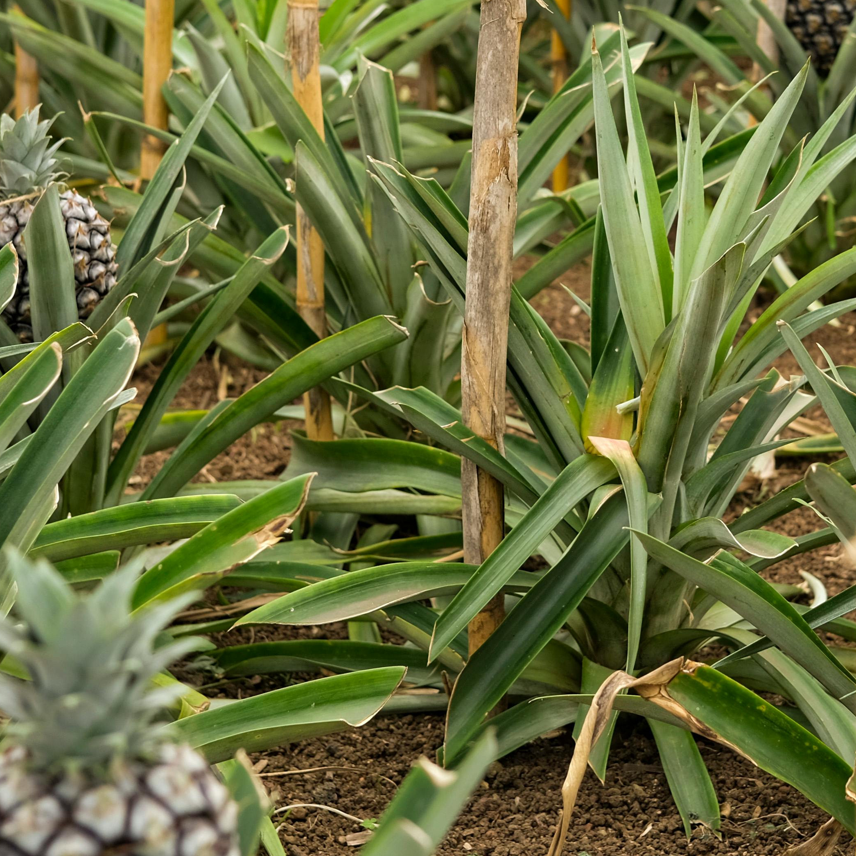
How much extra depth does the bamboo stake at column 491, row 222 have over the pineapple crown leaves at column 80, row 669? The bamboo stake at column 491, row 222 is farther by 0.63 m.
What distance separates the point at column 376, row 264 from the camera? Roughly 2.23 m from the viewpoint.
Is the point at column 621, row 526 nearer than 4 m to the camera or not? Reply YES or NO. YES
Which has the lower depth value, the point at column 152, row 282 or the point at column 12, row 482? The point at column 12, row 482 is the nearer one.
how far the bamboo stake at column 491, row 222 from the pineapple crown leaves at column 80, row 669 About 0.68 m apart.
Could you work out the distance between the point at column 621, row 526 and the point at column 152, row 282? 0.40 m
